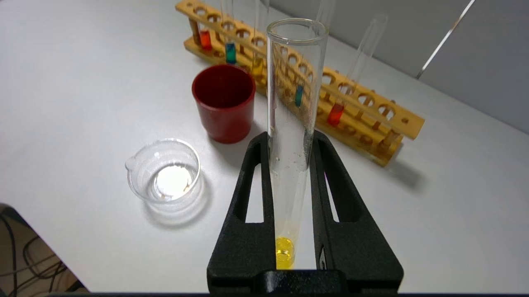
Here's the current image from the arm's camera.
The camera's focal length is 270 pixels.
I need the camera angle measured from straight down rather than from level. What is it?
32°
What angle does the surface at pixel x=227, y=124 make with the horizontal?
85°
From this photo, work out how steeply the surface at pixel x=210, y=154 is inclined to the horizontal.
0°
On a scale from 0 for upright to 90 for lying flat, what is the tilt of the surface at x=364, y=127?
89°
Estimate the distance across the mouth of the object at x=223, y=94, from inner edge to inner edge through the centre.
75mm
